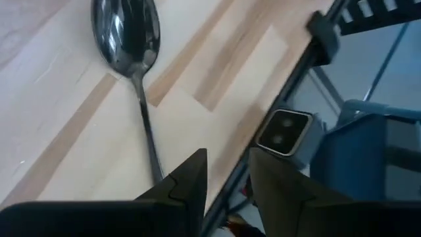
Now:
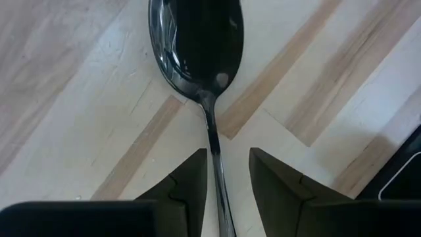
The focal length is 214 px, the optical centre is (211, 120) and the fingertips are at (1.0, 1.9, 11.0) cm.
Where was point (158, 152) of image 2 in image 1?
[99, 118]
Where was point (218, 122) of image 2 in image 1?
[145, 95]
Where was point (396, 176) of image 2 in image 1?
[265, 129]
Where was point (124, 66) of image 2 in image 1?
[67, 48]
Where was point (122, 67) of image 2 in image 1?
[65, 47]
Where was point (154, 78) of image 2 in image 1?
[92, 59]
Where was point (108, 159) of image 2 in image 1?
[54, 125]
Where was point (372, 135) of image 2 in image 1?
[250, 104]
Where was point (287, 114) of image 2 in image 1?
[195, 89]
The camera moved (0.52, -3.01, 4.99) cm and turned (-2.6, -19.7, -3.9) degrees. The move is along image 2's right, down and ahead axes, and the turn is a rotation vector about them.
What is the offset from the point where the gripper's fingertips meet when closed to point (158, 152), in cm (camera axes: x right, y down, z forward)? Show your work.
Match in image 1: (99, 118)
Lens distortion: small
With the camera's turn undone = (99, 118) rotated by (2.6, 19.7, 3.9) degrees = (182, 104)
Shift in y = 104 − 152 = -48 px
Pixels from centre = 104 − 120 = -16 px
Depth = (focal length × move down − pixels from centre × move ahead) ÷ shift = (214 × (-3.01) − (-16) × 4.99) ÷ (-48) = (-644.14 − (-79.84)) ÷ (-48) = -564.3 ÷ (-48) = 11.8 cm
Right of the camera = (x − centre x) × depth ÷ focal length = (158 − 211) × 11.8 ÷ 214 = -2.9 cm
Down from the camera = (y − centre y) × depth ÷ focal length = (152 − 120) × 11.8 ÷ 214 = 1.8 cm
Offset = (right, down, depth) − fingertips = (-2.9, 1.8, 11.8) − (1.0, 1.9, 11.0) = (-3.9, -0.1, 0.8) cm
Is that point where the fingertips would close? maybe
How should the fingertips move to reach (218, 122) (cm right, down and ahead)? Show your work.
Match in image 1: (145, 95)
Lens distortion: small
With the camera's turn undone = (145, 95) rotated by (2.6, 19.7, 3.9) degrees = (222, 84)
Shift in y = 84 − 122 = -38 px
Pixels from centre = 84 − 120 = -36 px
Depth = (focal length × move down − pixels from centre × move ahead) ÷ shift = (214 × (-3.01) − (-36) × 4.99) ÷ (-38) = (-644.14 − (-179.64)) ÷ (-38) = -464.5 ÷ (-38) = 12.2 cm
Right of the camera = (x − centre x) × depth ÷ focal length = (218 − 211) × 12.2 ÷ 214 = 0.4 cm
Down from the camera = (y − centre y) × depth ÷ focal length = (122 − 120) × 12.2 ÷ 214 = 0.1 cm
Offset = (right, down, depth) − fingertips = (0.4, 0.1, 12.2) − (1.0, 1.9, 11.0) = (-0.6, -1.8, 1.2) cm
Is that point where the fingertips would close? no
